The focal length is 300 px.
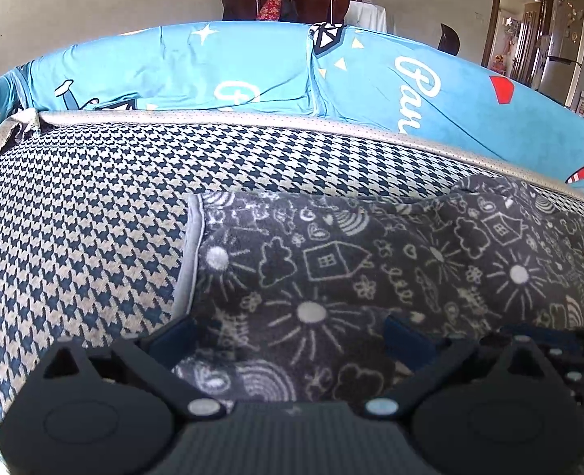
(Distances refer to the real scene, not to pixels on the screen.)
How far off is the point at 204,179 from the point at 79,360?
0.922 ft

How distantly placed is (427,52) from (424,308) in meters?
0.438

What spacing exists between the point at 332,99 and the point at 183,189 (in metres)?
0.276

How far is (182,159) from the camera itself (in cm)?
35.8

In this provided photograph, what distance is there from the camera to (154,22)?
1141 millimetres

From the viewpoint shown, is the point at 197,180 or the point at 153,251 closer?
the point at 153,251

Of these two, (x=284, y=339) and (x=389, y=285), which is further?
(x=389, y=285)

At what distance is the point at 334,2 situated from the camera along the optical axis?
1.116m

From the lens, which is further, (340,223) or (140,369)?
(340,223)

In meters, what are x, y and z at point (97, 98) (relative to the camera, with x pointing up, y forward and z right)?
(0.277, 0.459, -0.383)

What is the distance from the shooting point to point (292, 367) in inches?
5.59

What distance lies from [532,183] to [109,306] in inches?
25.15

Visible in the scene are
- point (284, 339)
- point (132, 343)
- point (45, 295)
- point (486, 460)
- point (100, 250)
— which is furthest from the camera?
point (100, 250)

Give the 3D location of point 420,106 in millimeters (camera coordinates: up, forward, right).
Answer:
(217, 431, 210)

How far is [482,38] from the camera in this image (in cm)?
261.9

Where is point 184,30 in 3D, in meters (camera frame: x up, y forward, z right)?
(0.369, 0.417, -0.189)

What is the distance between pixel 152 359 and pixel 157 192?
0.268 meters

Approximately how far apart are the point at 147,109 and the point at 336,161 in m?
0.345

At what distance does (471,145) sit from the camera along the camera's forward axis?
442 millimetres

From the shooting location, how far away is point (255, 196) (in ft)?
0.824

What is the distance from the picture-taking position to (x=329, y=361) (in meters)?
0.146

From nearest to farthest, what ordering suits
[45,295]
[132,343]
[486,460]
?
[486,460] → [132,343] → [45,295]

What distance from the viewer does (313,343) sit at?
152mm
